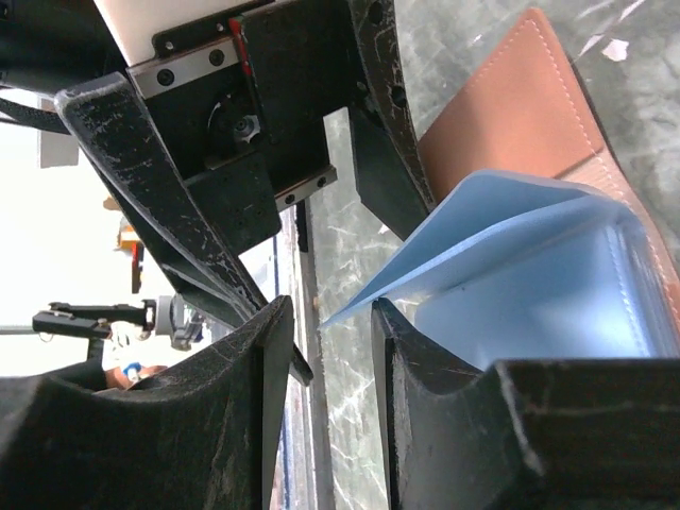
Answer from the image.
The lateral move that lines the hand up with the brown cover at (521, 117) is 6.8 cm to the right.
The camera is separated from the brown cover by 15.5 cm.
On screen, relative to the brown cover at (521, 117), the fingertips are lower.
